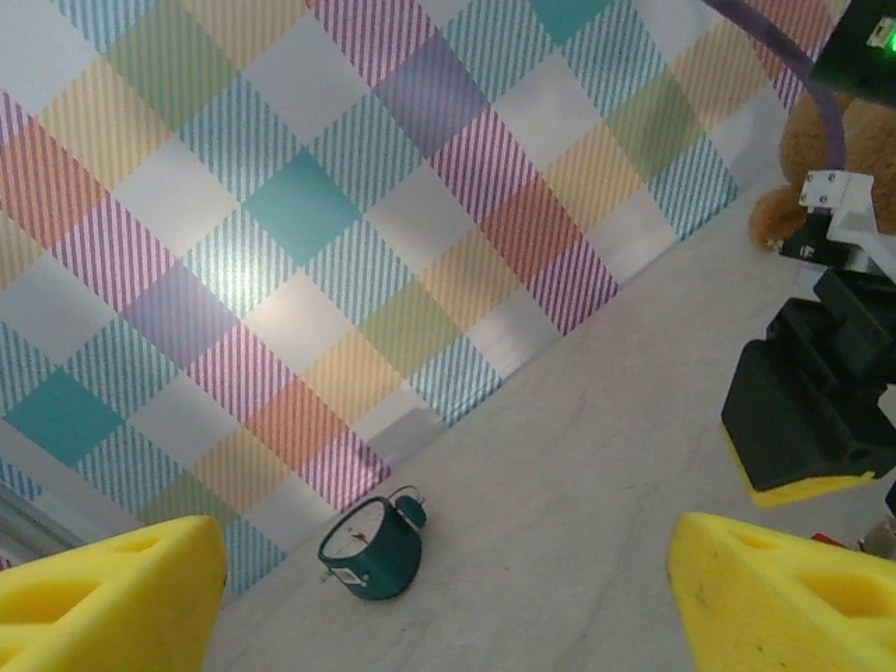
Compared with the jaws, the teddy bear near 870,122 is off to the right.
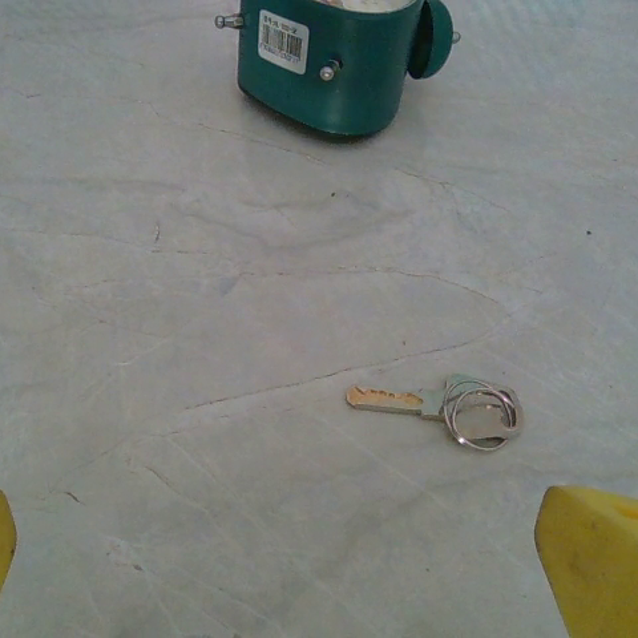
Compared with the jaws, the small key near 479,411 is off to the right.
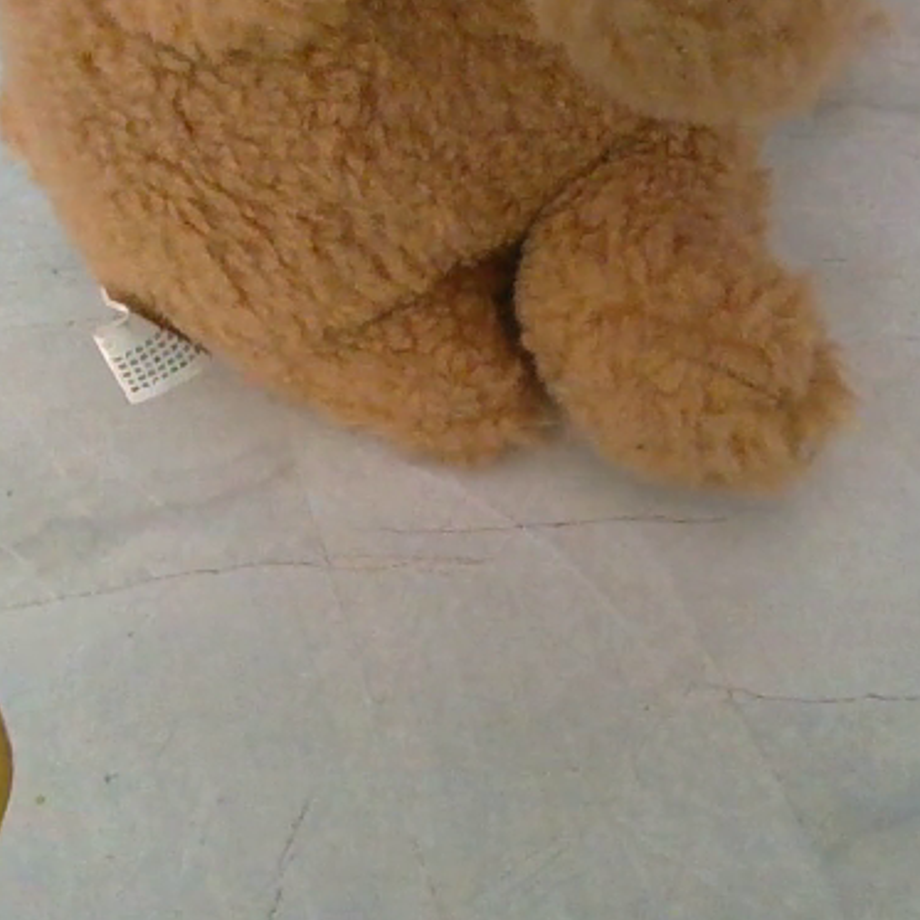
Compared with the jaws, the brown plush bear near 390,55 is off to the left.
